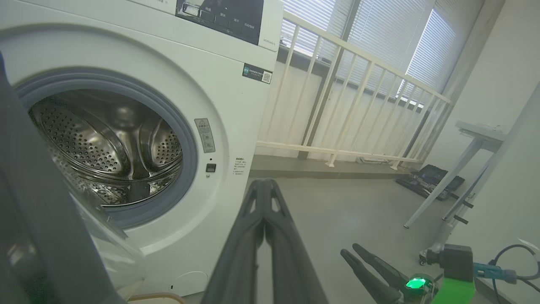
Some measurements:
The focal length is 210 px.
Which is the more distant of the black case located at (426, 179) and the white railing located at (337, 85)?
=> black case
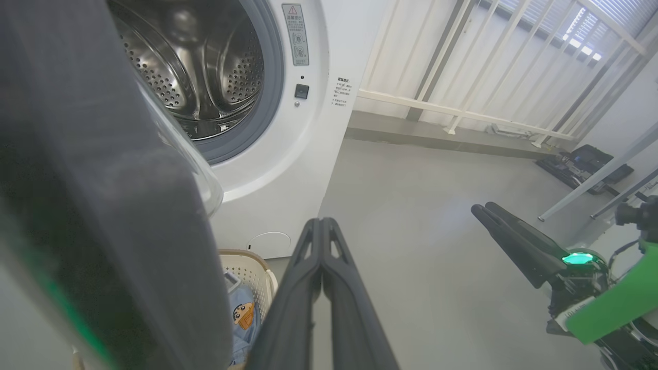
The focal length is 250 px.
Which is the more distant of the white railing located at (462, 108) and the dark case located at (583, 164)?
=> dark case
